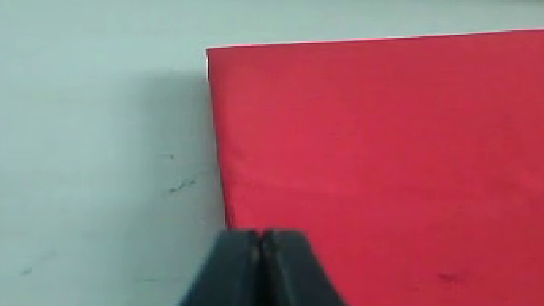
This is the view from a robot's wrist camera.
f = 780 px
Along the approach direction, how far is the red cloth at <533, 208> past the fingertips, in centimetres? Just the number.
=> 20.1
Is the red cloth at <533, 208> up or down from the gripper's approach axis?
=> down
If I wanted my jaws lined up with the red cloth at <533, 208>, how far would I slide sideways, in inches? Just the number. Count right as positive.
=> 4.7
